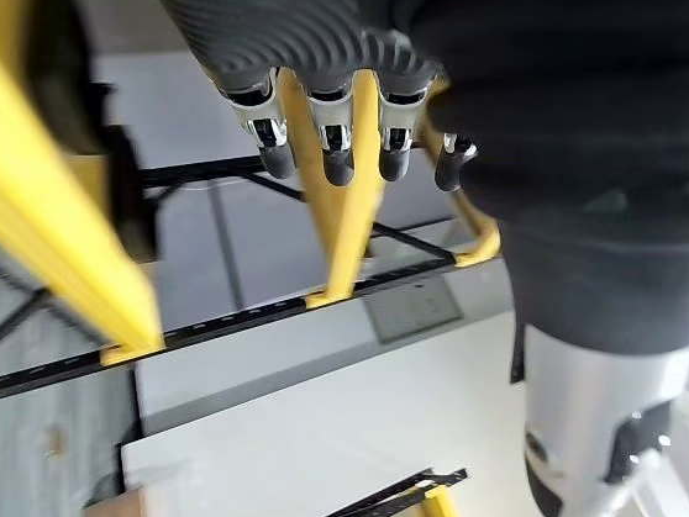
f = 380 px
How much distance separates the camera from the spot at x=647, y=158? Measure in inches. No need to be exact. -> Looks like 2in.
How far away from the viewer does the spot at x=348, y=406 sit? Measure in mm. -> Estimated at 1712mm.
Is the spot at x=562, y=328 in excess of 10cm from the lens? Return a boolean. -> False
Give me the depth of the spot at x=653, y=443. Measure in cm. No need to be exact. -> Maybe 6cm.
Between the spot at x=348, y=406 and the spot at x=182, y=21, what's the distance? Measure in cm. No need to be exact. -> That's roughly 178cm.
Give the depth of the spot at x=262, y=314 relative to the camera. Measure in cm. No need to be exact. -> 75cm from the camera.
